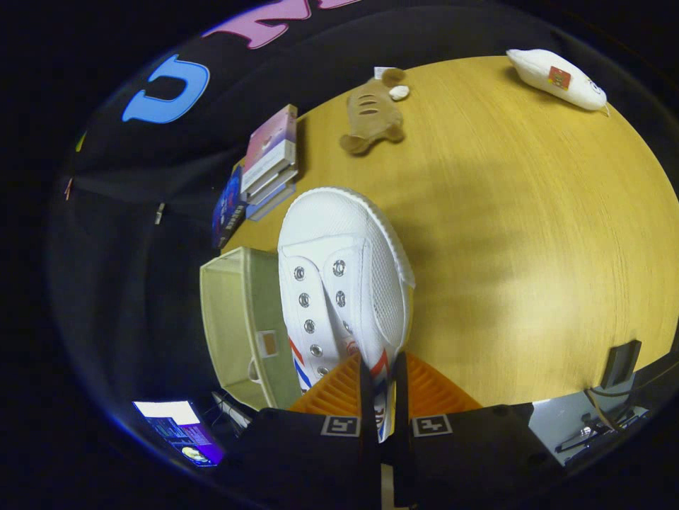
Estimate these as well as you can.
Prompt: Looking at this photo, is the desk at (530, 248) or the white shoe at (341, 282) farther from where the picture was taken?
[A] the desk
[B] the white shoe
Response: [A]

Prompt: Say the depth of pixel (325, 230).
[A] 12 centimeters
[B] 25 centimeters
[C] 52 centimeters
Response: [A]

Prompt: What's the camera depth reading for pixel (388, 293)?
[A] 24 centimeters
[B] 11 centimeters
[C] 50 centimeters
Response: [B]

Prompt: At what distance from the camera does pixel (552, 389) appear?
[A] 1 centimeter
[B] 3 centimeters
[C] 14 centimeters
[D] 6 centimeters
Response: [C]

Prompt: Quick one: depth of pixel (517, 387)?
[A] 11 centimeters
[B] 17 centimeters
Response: [B]

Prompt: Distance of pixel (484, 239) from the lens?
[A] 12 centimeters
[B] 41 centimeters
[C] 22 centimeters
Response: [C]

